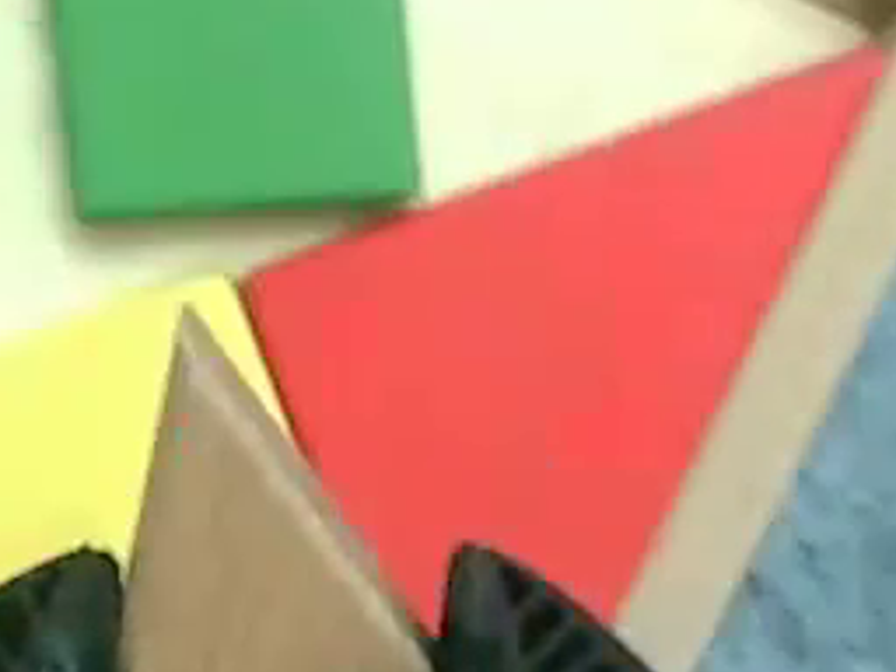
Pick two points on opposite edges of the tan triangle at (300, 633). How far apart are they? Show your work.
Actual size ≈ 2.2 cm
Endpoints: (123, 603), (423, 654)
Size in the image = sqrt((423 - 123)^2 + (654 - 603)^2) = 304 px
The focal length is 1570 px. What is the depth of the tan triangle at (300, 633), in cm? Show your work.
Depth = focal length * actual size / size in the image = 1570 * 2.2 / 304 = 11.4 cm
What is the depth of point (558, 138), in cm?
16.2
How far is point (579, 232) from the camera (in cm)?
15.6
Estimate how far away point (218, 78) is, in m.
0.154
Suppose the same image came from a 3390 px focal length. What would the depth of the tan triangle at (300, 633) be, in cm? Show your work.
Depth = focal length * actual size / size in the image = 3390 * 2.2 / 304 = 24.5 cm
